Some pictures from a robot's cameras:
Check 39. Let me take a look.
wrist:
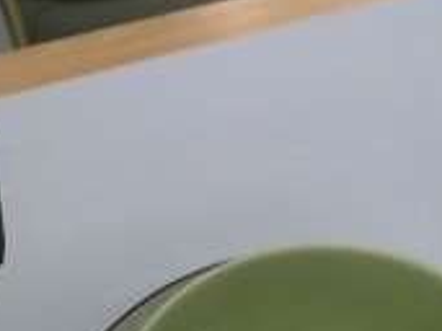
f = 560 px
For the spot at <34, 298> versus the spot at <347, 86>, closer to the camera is the spot at <34, 298>.
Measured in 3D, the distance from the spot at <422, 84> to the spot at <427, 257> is 140 mm.
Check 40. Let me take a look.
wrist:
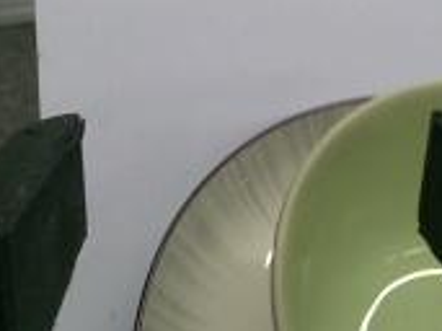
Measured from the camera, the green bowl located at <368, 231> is 167 mm away.
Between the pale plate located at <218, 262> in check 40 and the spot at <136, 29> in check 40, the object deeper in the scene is the spot at <136, 29> in check 40.
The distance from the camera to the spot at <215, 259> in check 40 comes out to 176 mm.
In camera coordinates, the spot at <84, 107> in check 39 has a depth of 354 mm.
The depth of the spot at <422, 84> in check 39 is 360 mm.
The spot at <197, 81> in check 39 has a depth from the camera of 370 mm.
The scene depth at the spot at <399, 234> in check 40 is 176 mm.
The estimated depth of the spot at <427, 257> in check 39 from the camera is 261 mm.
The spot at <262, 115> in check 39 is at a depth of 342 mm.
